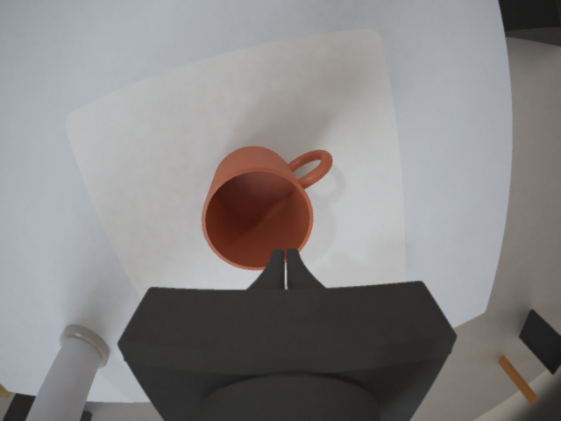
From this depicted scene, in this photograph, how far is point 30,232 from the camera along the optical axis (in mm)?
286

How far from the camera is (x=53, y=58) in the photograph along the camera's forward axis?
0.218m

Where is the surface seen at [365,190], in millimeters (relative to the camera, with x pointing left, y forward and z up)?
(-99, 324, 23)

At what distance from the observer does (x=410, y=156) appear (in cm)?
31.5

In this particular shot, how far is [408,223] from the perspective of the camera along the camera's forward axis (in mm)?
349

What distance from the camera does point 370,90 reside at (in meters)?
0.281

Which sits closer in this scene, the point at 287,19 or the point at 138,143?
the point at 287,19

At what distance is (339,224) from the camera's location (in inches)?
13.21

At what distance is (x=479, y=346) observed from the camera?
6.144 feet

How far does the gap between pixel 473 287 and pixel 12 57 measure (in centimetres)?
77.1

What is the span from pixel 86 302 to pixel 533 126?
2049 millimetres

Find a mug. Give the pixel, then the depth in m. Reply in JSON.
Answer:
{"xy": [259, 205], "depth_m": 0.310}

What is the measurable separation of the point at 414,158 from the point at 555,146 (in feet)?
6.336

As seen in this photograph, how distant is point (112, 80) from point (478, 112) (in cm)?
43.9

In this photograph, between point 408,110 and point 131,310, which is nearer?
point 408,110

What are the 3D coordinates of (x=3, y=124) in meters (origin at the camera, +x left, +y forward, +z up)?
(0.345, 0.229, 0.108)

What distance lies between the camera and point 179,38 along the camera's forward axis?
0.238 meters

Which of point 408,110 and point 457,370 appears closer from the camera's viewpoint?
point 408,110
